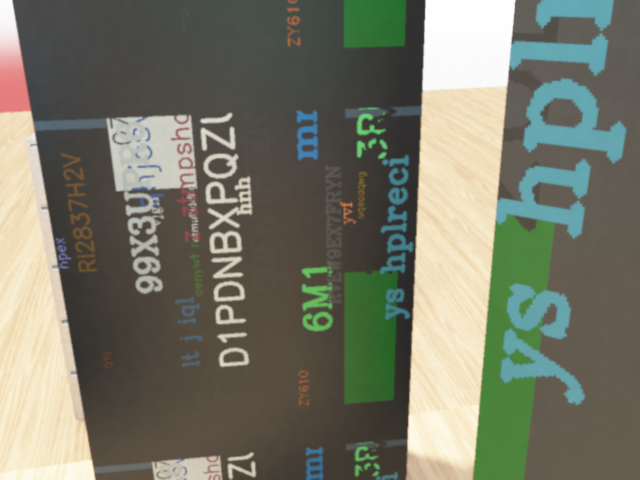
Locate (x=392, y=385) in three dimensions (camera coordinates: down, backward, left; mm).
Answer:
(44, -209, -22)

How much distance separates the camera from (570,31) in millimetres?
93

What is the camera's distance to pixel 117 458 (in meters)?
0.207

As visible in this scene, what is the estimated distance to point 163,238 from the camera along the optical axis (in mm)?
183

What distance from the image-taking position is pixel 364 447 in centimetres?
21.7

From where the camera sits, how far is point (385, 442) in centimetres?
21.7

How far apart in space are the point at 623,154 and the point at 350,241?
101 millimetres

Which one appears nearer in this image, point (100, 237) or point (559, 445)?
point (559, 445)

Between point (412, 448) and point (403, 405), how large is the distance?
0.056m

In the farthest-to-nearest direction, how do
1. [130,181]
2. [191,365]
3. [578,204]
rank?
[191,365] → [130,181] → [578,204]

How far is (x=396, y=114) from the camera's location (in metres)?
0.178

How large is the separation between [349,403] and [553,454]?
0.325ft

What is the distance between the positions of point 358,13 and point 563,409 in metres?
0.103

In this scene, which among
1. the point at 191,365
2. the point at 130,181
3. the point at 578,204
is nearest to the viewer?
the point at 578,204

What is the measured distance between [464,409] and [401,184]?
133mm

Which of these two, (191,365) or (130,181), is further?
(191,365)

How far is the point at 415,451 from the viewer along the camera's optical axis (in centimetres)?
25.9

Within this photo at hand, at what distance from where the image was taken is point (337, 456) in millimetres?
217

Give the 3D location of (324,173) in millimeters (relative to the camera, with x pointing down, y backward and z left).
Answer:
(-17, -181, -1)

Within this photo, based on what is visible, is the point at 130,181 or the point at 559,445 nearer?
the point at 559,445

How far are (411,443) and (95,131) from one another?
16.5 centimetres

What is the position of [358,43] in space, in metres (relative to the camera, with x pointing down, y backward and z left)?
(-0.048, -0.170, -0.009)

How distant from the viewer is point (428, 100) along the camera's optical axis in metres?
4.384
